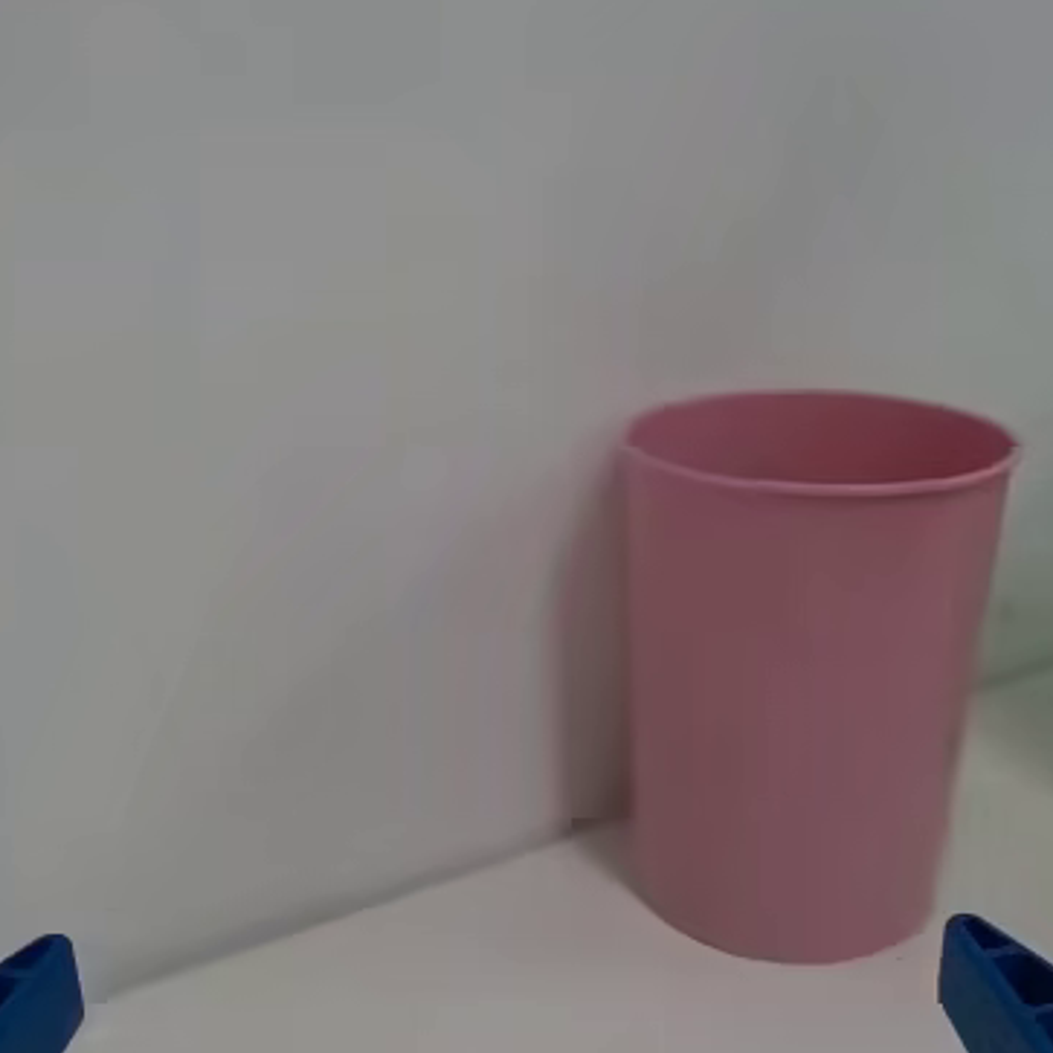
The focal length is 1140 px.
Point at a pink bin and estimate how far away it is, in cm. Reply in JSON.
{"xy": [807, 622], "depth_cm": 44.2}
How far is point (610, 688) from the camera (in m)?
0.586
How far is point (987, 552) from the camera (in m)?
0.458
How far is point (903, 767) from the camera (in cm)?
47.8
